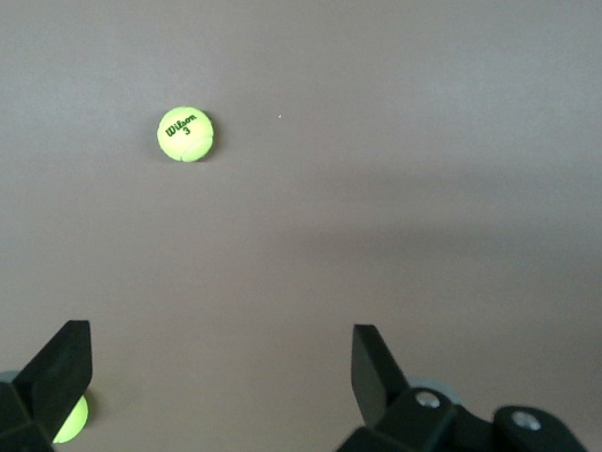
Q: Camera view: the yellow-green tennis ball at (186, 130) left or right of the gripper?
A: In the photo, the yellow-green tennis ball at (186, 130) is found to the left of the gripper.
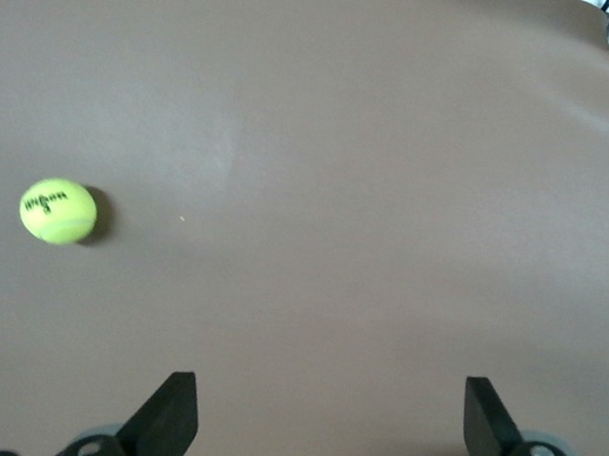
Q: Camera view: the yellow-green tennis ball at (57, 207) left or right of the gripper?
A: In the photo, the yellow-green tennis ball at (57, 207) is found to the left of the gripper.
